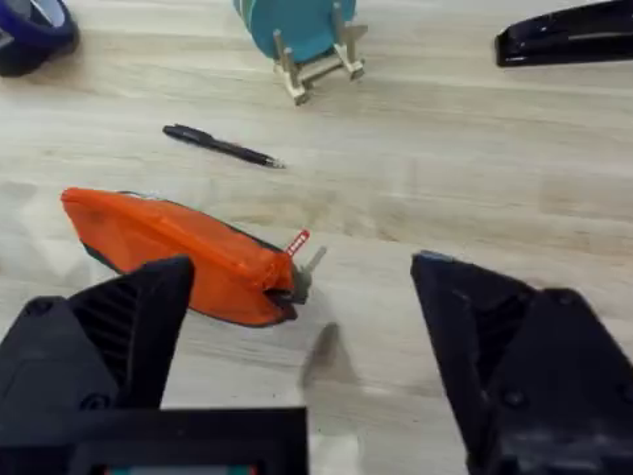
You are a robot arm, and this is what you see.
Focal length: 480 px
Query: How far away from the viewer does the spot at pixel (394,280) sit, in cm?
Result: 45.6 cm, roughly.
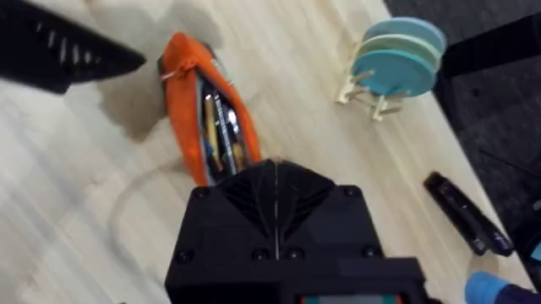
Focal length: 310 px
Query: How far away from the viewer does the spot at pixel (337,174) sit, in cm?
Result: 49.6 cm, roughly.
